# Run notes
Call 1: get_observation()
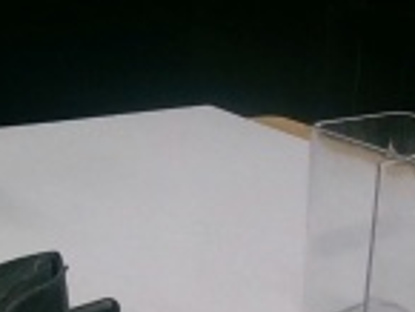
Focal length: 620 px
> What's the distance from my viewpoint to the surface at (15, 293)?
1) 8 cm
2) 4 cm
1
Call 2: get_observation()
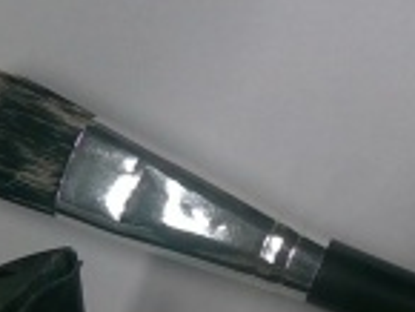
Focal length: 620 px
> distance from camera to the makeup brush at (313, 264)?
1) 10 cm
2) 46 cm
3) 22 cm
1
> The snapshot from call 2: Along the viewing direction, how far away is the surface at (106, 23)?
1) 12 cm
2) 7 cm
1
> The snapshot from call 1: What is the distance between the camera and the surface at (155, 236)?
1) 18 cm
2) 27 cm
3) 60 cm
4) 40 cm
4
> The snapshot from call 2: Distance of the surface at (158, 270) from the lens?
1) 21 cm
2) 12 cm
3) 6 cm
2
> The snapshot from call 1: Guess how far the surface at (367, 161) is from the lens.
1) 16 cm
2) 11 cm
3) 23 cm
3
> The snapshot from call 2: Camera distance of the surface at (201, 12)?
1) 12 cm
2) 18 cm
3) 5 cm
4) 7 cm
1
